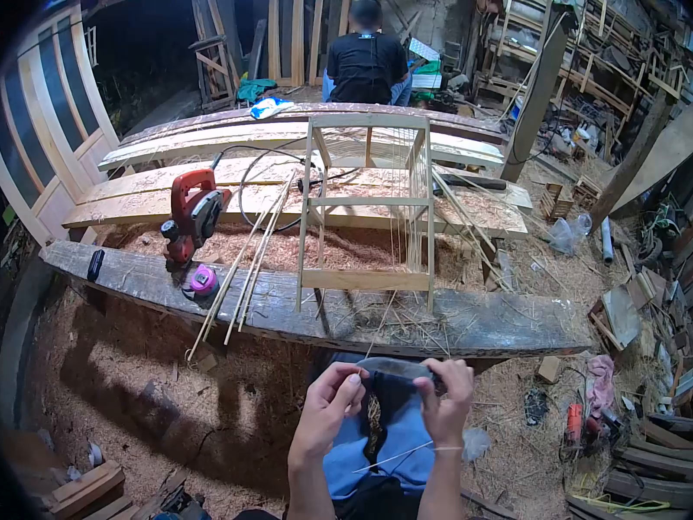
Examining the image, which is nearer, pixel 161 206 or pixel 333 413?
pixel 333 413

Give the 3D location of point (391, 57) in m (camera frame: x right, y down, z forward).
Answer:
(0.232, -1.146, 1.168)

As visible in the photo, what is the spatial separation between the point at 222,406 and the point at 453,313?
877 millimetres

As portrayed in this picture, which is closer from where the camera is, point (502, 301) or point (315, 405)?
point (315, 405)

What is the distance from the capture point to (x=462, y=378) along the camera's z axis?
0.310 metres

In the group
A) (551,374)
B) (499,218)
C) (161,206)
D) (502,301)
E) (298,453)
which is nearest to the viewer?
(298,453)

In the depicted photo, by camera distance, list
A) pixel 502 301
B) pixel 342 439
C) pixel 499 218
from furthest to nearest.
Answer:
pixel 499 218, pixel 502 301, pixel 342 439

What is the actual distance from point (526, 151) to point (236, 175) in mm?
1295

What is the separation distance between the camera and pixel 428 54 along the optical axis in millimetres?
2204

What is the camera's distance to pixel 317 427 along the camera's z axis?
0.258 metres

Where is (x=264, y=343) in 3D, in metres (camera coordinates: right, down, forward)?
(-0.304, 0.304, 0.915)

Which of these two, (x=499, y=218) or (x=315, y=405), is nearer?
(x=315, y=405)

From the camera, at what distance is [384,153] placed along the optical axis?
0.591 metres

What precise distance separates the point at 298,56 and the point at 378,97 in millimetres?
2083

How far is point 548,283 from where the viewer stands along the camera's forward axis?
1116mm

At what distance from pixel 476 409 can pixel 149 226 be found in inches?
73.60

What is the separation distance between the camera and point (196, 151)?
92.2 cm

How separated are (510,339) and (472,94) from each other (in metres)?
3.033

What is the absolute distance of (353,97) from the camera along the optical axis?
1.398 metres

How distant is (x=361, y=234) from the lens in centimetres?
112.5

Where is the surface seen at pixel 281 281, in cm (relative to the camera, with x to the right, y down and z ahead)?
(-13.1, 4.2, 52.0)

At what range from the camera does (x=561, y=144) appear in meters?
1.913

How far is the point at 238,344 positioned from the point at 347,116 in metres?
0.848
